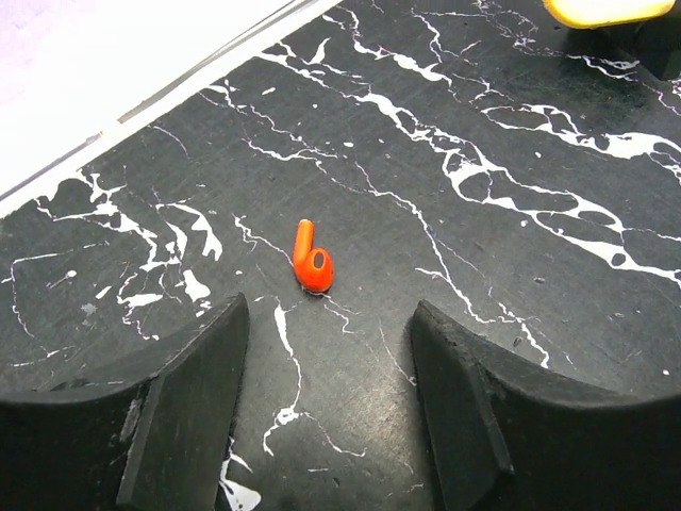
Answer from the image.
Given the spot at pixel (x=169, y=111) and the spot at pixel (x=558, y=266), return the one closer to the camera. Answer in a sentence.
Between the spot at pixel (x=169, y=111) and the spot at pixel (x=558, y=266), the lens is nearest to the spot at pixel (x=558, y=266).
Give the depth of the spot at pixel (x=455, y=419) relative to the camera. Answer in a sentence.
From where the picture was taken, the spot at pixel (x=455, y=419) is about 0.096 m away.
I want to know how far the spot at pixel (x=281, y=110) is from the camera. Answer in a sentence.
The scene depth at the spot at pixel (x=281, y=110) is 0.204 m.
